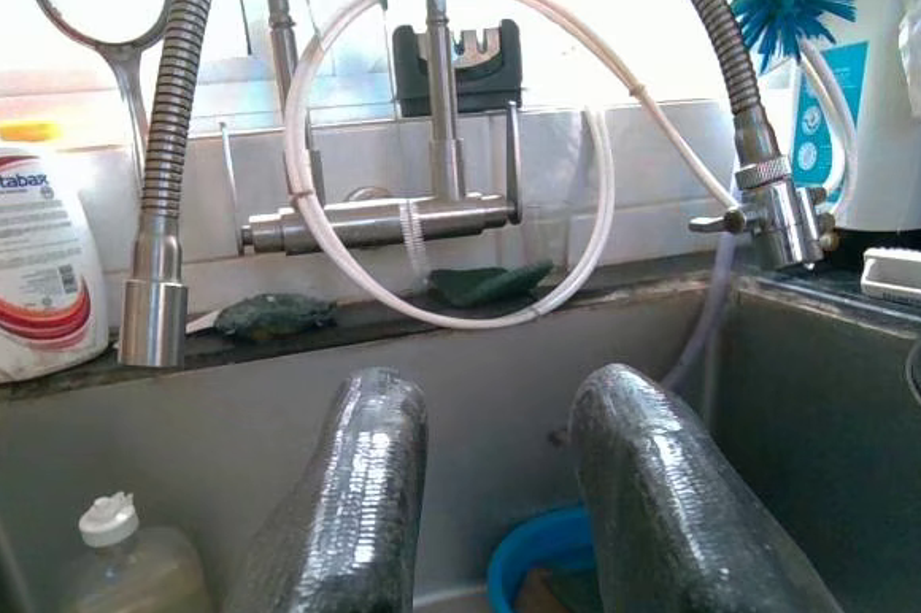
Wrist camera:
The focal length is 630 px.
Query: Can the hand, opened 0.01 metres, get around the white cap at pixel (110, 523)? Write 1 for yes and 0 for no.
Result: 0
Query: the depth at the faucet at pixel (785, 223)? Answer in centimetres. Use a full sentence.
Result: From where the picture was taken, the faucet at pixel (785, 223) is about 29.5 centimetres away.
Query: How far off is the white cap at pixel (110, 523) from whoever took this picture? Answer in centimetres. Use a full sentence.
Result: Measured from the camera, the white cap at pixel (110, 523) is 33.5 centimetres away.
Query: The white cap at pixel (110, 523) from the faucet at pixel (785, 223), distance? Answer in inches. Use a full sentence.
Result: The real-world distance between the white cap at pixel (110, 523) and the faucet at pixel (785, 223) is approximately 14.8 inches.
